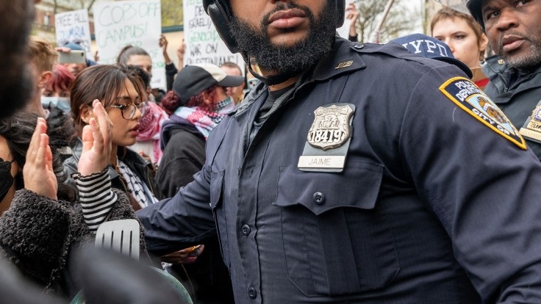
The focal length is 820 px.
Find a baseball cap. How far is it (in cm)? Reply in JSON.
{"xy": [431, 50], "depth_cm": 195.3}
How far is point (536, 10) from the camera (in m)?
1.90
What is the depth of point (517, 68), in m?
1.87
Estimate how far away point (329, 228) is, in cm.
121.0
